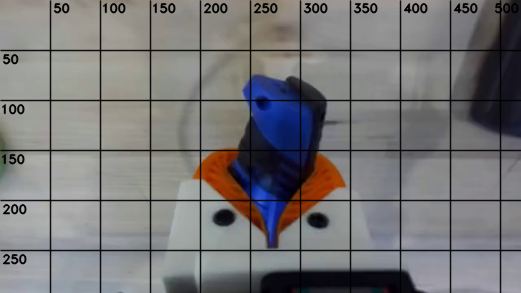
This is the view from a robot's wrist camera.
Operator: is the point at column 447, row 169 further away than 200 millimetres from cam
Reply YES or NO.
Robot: YES
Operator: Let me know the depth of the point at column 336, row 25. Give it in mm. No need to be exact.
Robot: 266 millimetres, roughly.
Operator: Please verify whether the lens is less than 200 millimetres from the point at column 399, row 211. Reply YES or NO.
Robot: NO
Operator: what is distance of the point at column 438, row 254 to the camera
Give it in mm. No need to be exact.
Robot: Depth: 315 millimetres.
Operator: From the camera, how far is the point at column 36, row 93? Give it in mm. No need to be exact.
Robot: Its depth is about 293 millimetres.
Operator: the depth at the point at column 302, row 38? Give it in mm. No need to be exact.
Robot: Estimated at 270 millimetres.
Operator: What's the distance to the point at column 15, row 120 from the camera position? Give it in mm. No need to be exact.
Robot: I'd say 301 millimetres.
